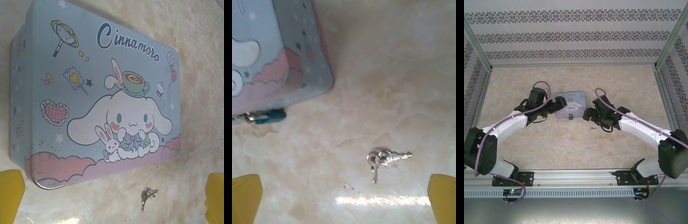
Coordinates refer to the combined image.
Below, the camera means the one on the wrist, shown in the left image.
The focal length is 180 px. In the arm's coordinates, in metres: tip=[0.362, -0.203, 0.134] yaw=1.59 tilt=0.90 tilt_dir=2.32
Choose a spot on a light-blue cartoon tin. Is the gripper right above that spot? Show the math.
Light-blue cartoon tin: pixel (107, 93)
Going straight down, the gripper lands at: (70, 167)
Error right in the image ≈ 0.030 m
Error up in the image ≈ 0.056 m
Image right, in the arm's axes = (cos(yaw), sin(yaw)) = (cos(1.59), sin(1.59)) = (-0.019, 1.000)
Image up, in the arm's axes = (-sin(yaw), cos(yaw)) = (-1.000, -0.019)
Move = error right · image right + error up · image up = 0.030 · (-0.019, 1.000) + 0.056 · (-1.000, -0.019) = (-0.057, 0.029) m
Target = tip + move = (0.362, -0.203) + (-0.057, 0.029) = (0.305, -0.174) m
Distance to move = √((-0.057)² + 0.029²) = 0.064 m
Lined up (within 0.02 m)? 0.064 ≥ 0.02, so no
